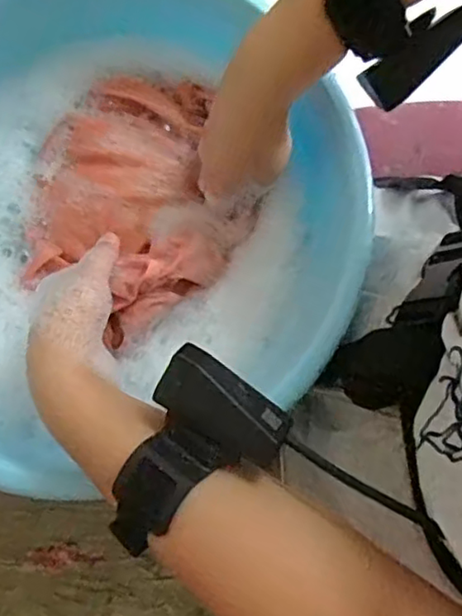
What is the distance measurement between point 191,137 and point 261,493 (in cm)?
29.1

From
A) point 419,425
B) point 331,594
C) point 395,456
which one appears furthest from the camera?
point 395,456

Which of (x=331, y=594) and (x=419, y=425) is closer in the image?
(x=331, y=594)

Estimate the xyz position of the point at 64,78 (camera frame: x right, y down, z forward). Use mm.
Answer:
(-140, -194, 496)

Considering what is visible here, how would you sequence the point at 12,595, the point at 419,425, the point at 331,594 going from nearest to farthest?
the point at 331,594
the point at 419,425
the point at 12,595

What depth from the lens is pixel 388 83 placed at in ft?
1.235

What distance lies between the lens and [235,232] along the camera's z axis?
0.462m

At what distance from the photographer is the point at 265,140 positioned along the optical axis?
38.7 cm

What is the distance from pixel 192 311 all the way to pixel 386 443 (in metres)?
0.161

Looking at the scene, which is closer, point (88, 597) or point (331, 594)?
point (331, 594)

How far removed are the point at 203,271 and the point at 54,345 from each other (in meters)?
0.145

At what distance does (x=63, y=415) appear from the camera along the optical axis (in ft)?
1.105

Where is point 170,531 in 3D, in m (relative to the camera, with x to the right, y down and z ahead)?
(-0.031, 0.109, 0.310)

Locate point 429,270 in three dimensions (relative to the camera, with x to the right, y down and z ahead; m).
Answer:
(0.124, -0.025, 0.404)

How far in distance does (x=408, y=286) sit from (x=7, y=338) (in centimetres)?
28.5

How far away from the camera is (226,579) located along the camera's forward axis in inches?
11.76

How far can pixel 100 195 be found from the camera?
0.471 meters

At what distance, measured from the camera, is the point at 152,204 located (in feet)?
1.560

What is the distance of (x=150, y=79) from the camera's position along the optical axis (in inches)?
19.32

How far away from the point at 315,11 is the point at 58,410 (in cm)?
26.3

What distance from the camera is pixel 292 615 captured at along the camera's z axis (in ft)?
0.937

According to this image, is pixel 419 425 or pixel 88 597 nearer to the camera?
pixel 419 425

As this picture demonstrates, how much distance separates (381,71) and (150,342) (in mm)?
235
